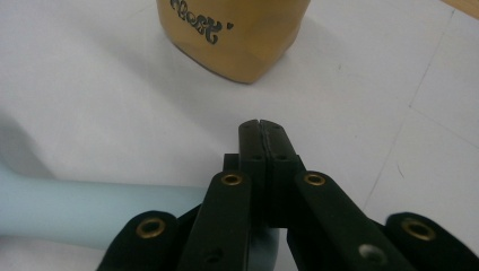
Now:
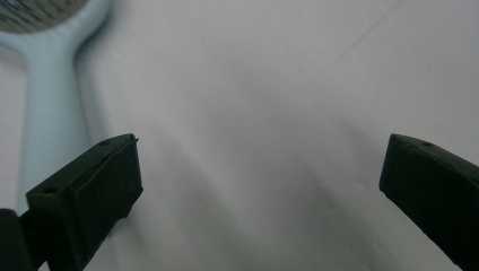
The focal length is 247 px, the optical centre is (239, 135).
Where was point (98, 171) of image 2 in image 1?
on the gripper
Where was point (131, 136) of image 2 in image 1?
on the gripper
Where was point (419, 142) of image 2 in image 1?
on the gripper
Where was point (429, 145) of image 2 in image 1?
on the gripper
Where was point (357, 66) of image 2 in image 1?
out of view
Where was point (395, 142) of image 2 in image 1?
on the gripper
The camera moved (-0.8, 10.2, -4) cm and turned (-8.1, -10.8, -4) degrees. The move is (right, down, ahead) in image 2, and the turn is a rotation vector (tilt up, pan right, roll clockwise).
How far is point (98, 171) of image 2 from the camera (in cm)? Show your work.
Match in image 1: it moves with the camera, so can't triangulate
Depth by eye ≈ 6.5 cm
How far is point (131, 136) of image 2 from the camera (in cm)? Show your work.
Match in image 1: it moves with the camera, so can't triangulate
Depth by eye ≈ 8.5 cm
